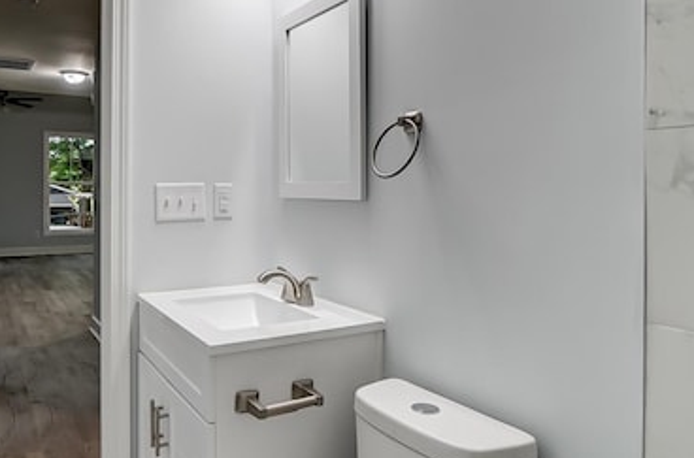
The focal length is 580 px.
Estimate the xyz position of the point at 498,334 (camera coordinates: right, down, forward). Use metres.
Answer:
(0.30, 0.21, 1.23)

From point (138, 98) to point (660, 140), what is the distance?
147 cm

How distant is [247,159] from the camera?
6.68 feet

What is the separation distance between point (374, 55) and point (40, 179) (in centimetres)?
847

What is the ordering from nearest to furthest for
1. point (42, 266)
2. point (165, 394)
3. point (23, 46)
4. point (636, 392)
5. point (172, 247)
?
point (636, 392) < point (165, 394) < point (172, 247) < point (23, 46) < point (42, 266)

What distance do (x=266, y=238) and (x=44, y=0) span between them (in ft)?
9.39

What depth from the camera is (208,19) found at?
191 centimetres

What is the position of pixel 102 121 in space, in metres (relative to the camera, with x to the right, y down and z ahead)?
(-0.82, -0.36, 1.84)

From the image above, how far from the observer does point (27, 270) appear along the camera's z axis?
24.3 ft

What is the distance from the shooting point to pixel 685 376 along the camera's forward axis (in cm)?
93

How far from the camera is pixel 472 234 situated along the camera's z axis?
127cm

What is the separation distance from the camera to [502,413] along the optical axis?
1233 millimetres

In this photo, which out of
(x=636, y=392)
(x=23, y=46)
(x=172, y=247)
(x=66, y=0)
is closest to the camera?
(x=636, y=392)

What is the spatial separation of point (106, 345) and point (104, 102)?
785 mm

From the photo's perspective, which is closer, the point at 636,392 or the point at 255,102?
the point at 636,392

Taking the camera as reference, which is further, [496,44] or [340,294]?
[340,294]

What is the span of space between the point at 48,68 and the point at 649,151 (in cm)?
651

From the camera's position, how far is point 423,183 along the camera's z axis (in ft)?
4.61

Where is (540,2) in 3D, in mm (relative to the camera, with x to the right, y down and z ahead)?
(362, -430, 1098)

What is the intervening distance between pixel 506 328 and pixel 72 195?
9335 millimetres

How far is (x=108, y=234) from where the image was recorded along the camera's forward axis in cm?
180

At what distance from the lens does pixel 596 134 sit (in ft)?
3.35

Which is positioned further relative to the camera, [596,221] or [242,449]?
[242,449]
